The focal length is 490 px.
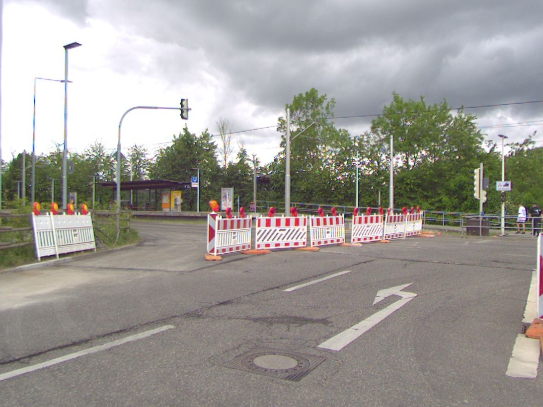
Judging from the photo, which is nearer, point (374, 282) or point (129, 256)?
point (374, 282)

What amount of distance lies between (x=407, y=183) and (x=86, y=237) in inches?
1289

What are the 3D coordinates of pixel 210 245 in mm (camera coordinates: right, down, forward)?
(-1634, 1096, 13037)

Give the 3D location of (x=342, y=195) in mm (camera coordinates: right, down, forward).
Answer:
(6587, -751, 46729)

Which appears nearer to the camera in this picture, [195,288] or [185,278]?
[195,288]

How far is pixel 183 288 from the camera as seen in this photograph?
26.1ft

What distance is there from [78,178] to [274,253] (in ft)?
230

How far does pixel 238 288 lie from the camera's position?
8211 millimetres

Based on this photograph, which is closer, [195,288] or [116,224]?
[195,288]

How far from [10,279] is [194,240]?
977 cm

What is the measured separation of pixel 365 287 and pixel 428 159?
33.0 meters

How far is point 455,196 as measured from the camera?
39.2 metres

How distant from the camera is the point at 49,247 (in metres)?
11.3

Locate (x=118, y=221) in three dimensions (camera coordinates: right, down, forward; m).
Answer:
(-5.64, 0.63, 17.79)

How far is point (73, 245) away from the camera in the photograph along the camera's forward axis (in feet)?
40.6

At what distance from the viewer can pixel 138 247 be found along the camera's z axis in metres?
14.8

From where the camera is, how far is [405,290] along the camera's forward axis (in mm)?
8326

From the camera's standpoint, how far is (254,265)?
10890mm

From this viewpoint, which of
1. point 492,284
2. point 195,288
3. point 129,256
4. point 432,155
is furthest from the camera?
point 432,155

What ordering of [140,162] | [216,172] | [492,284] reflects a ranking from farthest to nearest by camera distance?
[140,162] > [216,172] > [492,284]

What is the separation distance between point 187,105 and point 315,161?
24.6 metres

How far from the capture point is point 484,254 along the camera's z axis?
14076 mm

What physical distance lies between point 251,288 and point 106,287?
2.41 metres
